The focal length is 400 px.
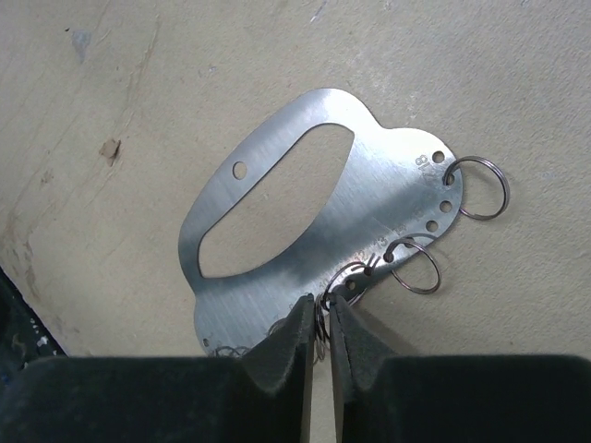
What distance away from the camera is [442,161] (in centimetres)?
13.8

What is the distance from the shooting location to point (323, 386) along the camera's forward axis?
6.82 inches

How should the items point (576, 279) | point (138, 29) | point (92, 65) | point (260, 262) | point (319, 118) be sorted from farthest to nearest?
point (92, 65)
point (138, 29)
point (260, 262)
point (319, 118)
point (576, 279)

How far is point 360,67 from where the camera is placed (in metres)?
0.151

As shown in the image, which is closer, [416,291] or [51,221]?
[416,291]

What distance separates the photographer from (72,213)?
0.254 metres

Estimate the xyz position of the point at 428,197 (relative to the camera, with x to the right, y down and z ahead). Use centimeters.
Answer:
(4.8, -0.8, 14.1)

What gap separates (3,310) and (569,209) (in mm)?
353

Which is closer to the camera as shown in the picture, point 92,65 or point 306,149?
point 306,149

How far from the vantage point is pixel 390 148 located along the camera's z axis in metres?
0.147

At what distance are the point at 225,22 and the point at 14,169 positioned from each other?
0.640 ft

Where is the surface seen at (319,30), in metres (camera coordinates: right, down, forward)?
(0.010, -0.075, 0.158)

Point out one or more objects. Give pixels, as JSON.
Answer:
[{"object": "keyring", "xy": [373, 212]}]

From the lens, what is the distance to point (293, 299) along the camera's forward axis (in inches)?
6.93

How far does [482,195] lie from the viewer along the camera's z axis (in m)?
0.132

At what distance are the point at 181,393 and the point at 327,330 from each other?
14.2 centimetres

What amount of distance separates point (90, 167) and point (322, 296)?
0.161m

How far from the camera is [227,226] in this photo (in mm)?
192
